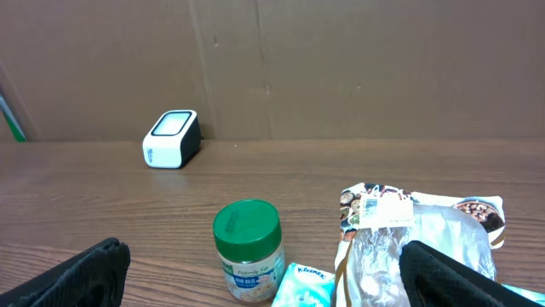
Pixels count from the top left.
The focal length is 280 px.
Would you say the green-lidded jar at (247, 249) is less than 5in from the gripper's fingertips? Reply YES or NO.

NO.

Quick check: fingertips to the printed snack bag at (375, 207), along the approach axis, how far, in inches? Roughly is fine.

6in.

Tell me whether the teal tissue pack at (303, 287) sits left of the fingers. Reply YES or NO.

NO.

Is the target, the printed snack bag at (375, 207), left or right of where the fingers are?

Right.

What's the range from the camera to the teal tissue pack at (303, 287), in inches? Roughly is fine.

10in.

